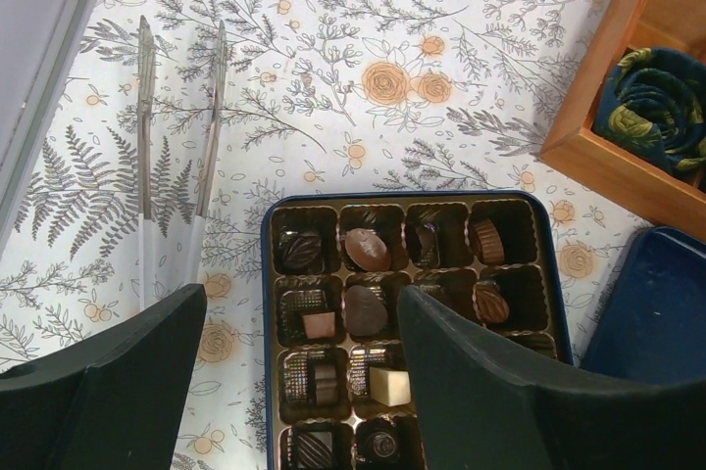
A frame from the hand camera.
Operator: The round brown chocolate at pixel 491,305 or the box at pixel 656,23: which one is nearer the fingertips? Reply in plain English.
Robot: The round brown chocolate is the nearer one.
